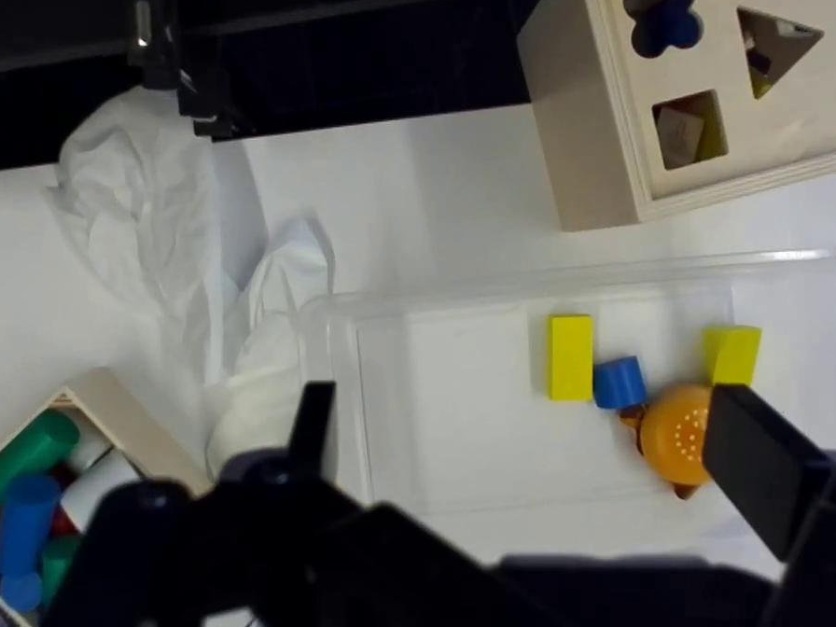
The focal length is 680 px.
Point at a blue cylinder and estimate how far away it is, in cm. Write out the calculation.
Location: (620, 383)
Opposite edges: (612, 360), (623, 410)
Size in the image = sqrt((623 - 612)^2 + (410 - 360)^2) = 51 px
Real size: about 3.6 cm
Depth = focal length * real size / size in the image = 680 * 3.6 / 51 = 48.0 cm
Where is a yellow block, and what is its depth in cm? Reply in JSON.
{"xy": [571, 357], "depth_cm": 48.1}
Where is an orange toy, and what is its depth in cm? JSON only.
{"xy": [670, 436], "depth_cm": 46.7}
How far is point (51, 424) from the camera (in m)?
0.424
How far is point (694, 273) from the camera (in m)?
0.497
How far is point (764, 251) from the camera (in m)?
0.497
